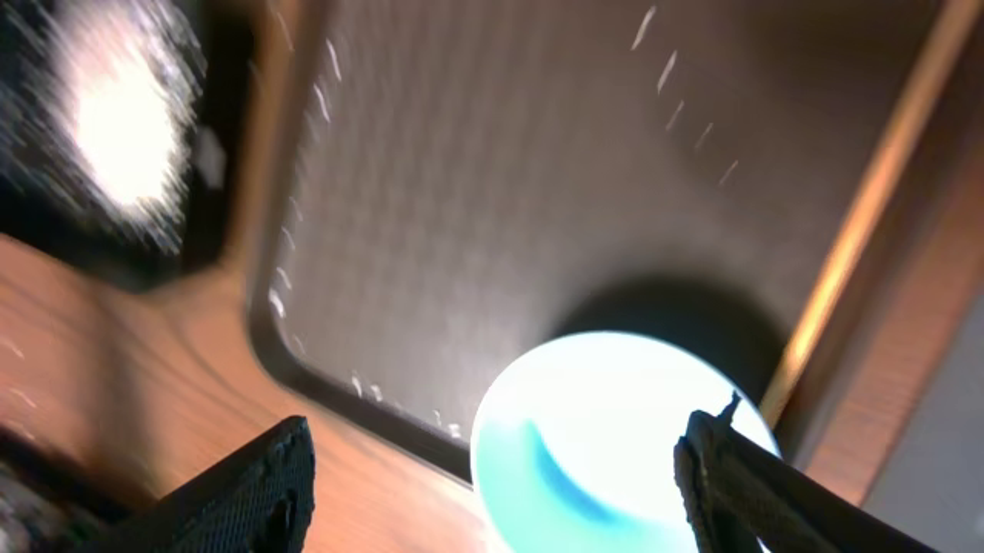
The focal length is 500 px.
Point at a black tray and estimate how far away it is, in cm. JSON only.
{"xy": [551, 178], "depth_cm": 24.0}
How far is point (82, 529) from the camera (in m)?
0.397
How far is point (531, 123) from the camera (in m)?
0.240
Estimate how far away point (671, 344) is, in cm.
22.7
